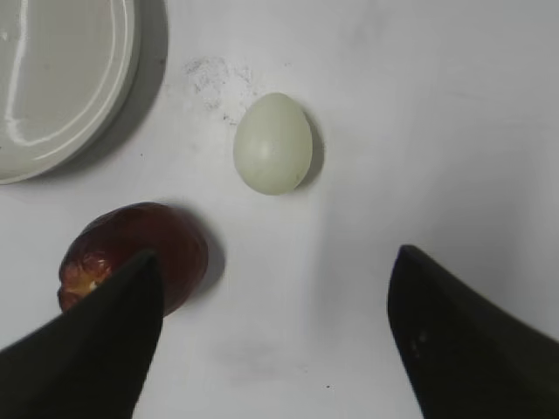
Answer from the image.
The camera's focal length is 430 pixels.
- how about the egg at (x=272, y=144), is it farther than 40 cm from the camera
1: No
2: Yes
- 1
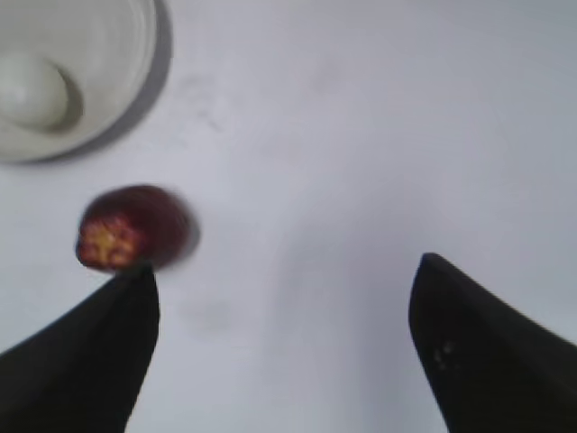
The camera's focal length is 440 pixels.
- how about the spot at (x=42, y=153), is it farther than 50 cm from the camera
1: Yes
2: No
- 2
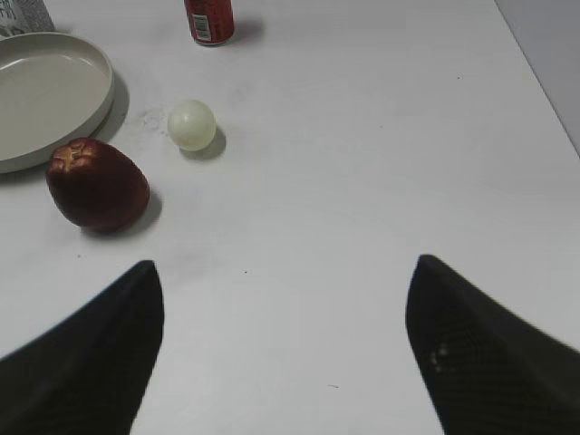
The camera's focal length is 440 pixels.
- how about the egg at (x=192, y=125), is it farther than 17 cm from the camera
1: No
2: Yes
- 2
